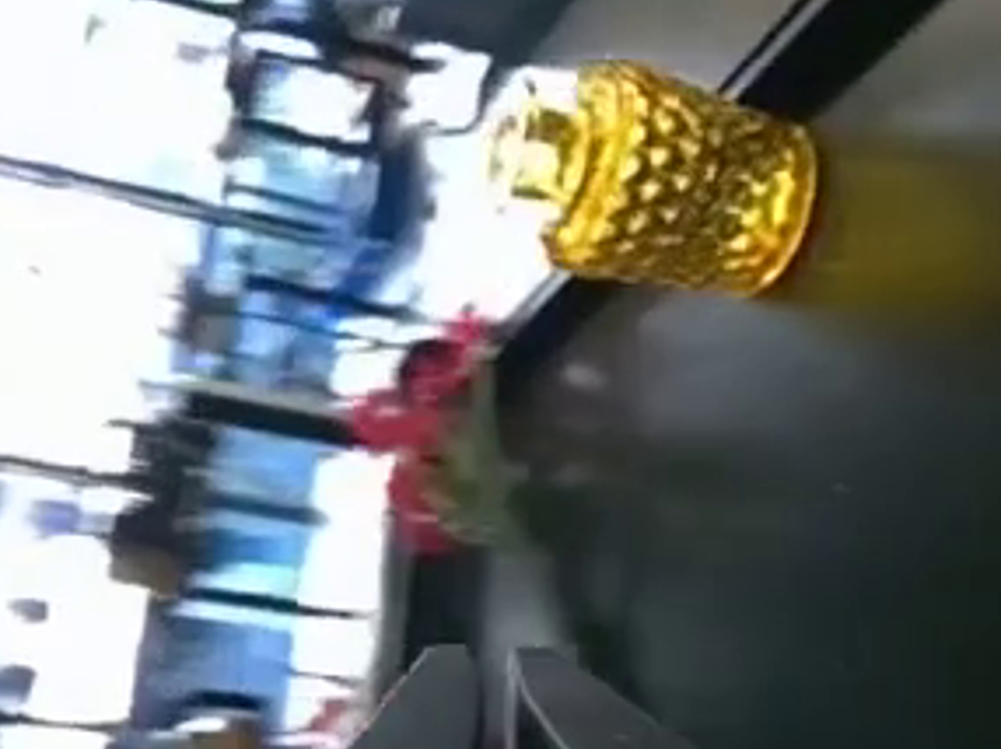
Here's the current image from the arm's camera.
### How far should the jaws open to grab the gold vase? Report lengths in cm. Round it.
6 centimetres.

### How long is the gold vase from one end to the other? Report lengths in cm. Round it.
11 centimetres.

